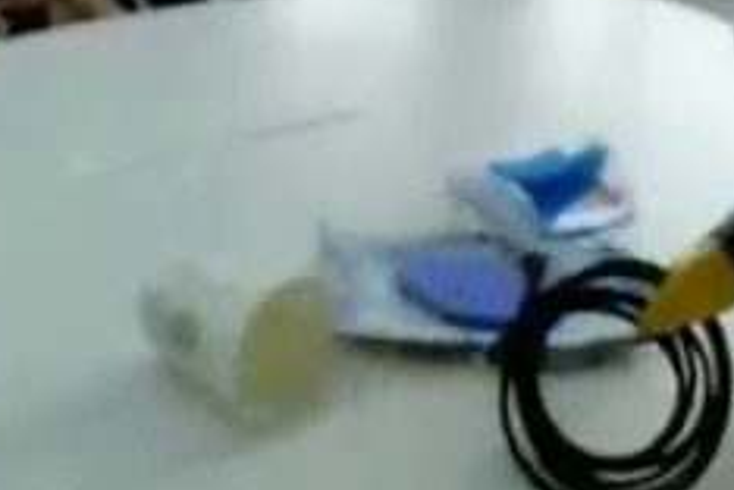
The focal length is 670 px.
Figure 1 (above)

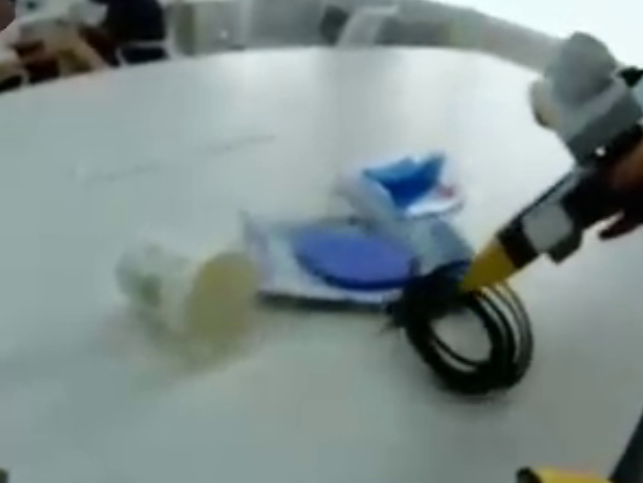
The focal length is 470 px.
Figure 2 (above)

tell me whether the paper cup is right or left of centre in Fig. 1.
left
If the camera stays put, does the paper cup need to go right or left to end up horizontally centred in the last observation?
right
